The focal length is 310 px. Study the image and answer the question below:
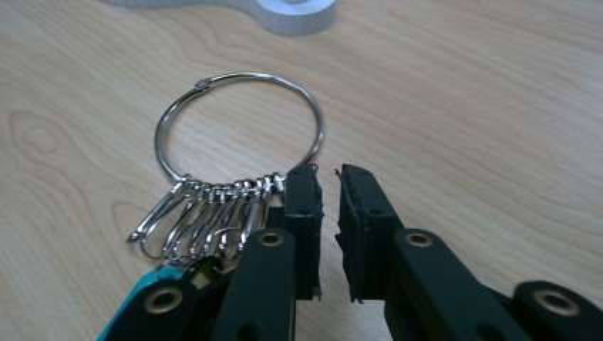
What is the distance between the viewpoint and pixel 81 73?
0.640 ft

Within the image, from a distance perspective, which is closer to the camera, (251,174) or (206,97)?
(251,174)

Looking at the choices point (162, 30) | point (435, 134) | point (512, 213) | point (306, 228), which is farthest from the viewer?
point (162, 30)

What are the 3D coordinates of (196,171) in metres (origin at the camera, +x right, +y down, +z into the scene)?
(-0.051, 0.000, 0.153)

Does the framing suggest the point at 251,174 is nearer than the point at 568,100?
Yes

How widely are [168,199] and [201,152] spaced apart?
3.0 centimetres

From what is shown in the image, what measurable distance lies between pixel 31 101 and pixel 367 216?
21.1 centimetres

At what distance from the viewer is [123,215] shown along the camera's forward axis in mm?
140

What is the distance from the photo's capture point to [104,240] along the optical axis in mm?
133

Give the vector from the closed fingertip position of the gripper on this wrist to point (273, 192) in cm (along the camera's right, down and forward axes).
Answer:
(-2.1, 0.2, 3.4)

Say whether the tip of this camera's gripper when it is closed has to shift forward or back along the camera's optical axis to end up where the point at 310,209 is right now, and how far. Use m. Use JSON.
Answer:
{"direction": "back", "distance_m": 0.033}

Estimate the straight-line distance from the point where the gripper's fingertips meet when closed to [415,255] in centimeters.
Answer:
5.2

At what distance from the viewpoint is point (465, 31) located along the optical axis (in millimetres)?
217

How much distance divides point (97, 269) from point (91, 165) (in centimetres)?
5.7

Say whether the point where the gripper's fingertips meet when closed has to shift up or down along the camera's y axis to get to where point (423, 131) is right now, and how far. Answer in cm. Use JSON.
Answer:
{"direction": "up", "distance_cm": 3.0}

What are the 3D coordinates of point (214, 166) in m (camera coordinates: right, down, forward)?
(-0.043, -0.002, 0.154)

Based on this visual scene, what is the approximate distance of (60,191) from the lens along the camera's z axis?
14.7 centimetres

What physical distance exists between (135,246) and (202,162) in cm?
4.9

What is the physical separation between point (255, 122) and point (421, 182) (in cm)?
9.2

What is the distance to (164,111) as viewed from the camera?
0.18 meters

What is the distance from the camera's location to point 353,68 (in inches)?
7.68

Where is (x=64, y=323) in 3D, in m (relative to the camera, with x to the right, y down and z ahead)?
(-0.088, 0.057, 0.115)

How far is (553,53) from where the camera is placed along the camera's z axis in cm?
20.4

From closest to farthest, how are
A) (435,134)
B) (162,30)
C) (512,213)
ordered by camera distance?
(512,213)
(435,134)
(162,30)

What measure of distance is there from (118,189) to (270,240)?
110 millimetres

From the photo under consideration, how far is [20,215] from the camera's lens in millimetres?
140
